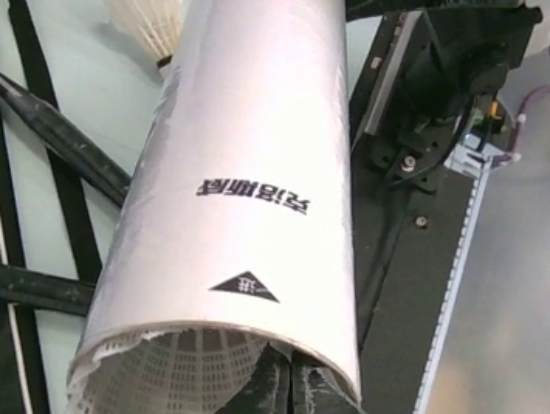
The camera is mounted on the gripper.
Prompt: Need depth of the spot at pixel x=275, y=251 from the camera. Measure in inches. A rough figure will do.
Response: 5

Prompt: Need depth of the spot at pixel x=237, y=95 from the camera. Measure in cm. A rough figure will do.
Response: 17

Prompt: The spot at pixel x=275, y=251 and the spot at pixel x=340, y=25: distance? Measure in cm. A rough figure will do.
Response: 13

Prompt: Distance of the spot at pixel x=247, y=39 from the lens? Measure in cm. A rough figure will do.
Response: 19

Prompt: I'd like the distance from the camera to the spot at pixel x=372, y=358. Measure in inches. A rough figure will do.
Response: 19

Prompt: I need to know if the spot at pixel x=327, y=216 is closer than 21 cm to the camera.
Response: Yes

